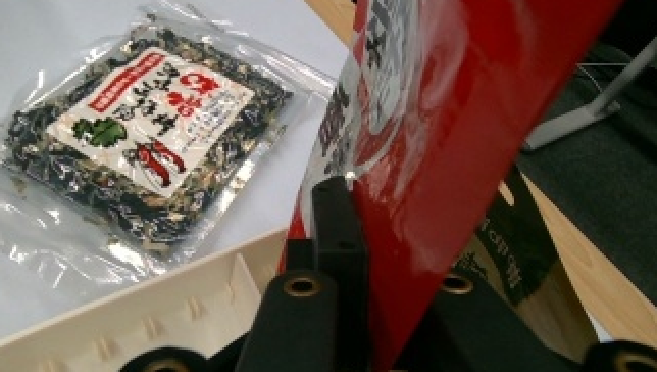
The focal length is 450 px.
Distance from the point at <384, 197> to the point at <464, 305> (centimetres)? Just about 2.2 cm.
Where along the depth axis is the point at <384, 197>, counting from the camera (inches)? 3.1 in or so.
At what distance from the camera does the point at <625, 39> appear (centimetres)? Around 178.1 cm.
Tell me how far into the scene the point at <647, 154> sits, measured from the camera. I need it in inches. The depth is 60.7 in.
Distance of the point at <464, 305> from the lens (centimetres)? It's roughly 6.8 cm from the lens.
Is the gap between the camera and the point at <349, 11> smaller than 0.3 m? No.
